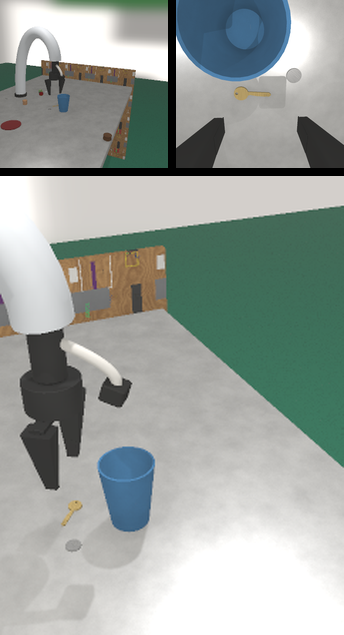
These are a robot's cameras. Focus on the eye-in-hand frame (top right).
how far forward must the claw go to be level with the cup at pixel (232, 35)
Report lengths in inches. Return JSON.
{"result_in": 3.3}
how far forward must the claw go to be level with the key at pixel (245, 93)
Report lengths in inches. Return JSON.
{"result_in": 3.3}
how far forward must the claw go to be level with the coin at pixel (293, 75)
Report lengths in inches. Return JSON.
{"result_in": 3.4}
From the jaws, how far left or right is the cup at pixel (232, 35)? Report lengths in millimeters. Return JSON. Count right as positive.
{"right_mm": -35}
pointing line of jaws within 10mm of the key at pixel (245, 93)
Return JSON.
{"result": false}
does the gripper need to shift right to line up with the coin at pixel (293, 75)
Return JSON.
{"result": true}
